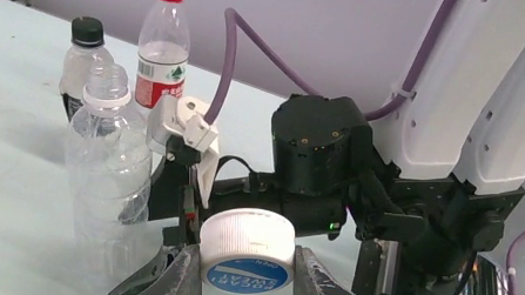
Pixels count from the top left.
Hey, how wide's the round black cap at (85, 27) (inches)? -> around 1.1 inches
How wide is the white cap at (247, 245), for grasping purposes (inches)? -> around 1.1 inches
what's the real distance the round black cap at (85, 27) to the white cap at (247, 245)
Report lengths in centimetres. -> around 39.8 centimetres
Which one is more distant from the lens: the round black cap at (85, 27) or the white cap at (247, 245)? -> the round black cap
